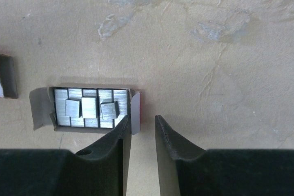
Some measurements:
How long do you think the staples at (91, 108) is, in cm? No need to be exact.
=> It measures roughly 2 centimetres.
